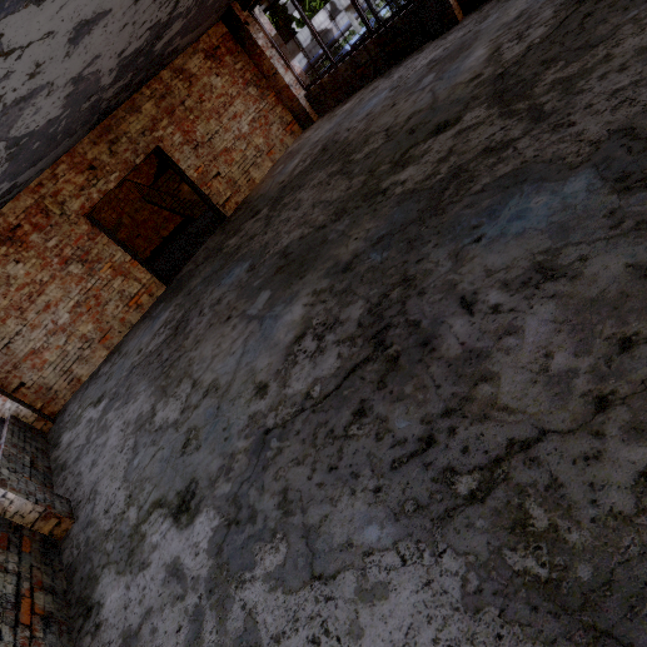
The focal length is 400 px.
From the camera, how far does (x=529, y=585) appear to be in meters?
1.29

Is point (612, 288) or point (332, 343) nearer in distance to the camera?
point (612, 288)

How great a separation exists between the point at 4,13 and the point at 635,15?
5.08m

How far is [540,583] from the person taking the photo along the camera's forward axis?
4.20 feet

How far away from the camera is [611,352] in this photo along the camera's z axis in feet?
5.39

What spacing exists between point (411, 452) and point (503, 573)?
2.10 feet

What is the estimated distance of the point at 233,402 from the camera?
3419 mm

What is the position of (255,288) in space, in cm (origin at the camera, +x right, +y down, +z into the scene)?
(-86, -44, 505)

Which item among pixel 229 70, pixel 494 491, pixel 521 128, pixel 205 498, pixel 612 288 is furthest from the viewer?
pixel 229 70

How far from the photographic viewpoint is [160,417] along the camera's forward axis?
4257 millimetres

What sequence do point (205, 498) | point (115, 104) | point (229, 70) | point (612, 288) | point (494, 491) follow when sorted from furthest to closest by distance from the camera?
point (229, 70) > point (115, 104) > point (205, 498) > point (612, 288) > point (494, 491)

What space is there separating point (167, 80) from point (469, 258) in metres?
9.60

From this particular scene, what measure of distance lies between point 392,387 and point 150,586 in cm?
200

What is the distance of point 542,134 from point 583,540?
288 cm

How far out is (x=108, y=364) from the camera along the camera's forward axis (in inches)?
310

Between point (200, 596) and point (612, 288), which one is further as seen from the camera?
point (200, 596)

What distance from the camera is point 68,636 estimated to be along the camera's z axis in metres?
2.63

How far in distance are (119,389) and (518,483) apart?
6.02m

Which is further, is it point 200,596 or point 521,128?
point 521,128

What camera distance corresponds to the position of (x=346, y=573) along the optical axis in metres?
1.71

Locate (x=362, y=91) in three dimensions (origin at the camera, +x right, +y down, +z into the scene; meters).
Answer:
(0.88, -5.31, 9.40)

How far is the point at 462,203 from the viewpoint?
3173 mm

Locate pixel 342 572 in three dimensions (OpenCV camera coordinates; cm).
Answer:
(8, 109, 173)
